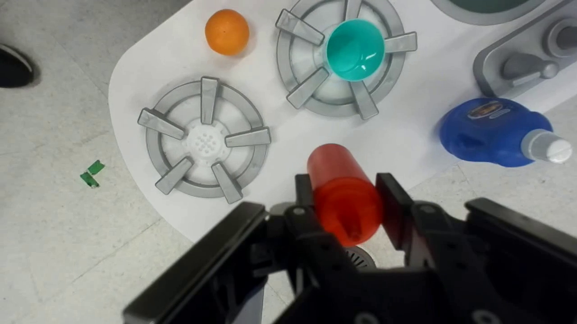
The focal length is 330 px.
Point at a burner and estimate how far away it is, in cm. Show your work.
Location: (207, 141)
Opposite edges: (150, 159), (264, 126)
Apparent span = √((264 − 150)² + (159 − 126)²) = 119 px
Actual span ≈ 13.4 cm
Depth = focal length × actual span / apparent span = 330 × 13.4 / 119 = 37.2 cm
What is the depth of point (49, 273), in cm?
95.0
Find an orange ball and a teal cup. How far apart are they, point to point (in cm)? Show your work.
Orange ball: pixel (227, 33), depth ≈ 30.8 cm
Teal cup: pixel (355, 43), depth ≈ 27.2 cm
Gap across the image ≈ 11.4 cm
Depth gap = 30.8 − 27.2 = 3.6 cm
Straight-line distance = √(gap across the image² + depth gap²) = √(11.4² + 3.6²) = 12.0 cm
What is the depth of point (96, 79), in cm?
79.3
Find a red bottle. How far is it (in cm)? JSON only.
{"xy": [347, 199], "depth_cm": 15.3}
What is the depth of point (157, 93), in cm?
35.7
